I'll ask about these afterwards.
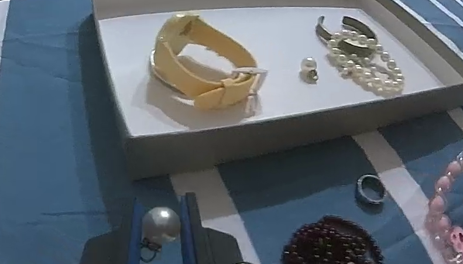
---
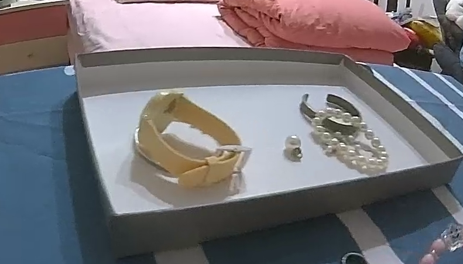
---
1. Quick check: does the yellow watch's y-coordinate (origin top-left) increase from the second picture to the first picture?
No
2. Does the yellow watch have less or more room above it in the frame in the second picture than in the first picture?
More
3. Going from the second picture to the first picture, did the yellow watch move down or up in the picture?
Up
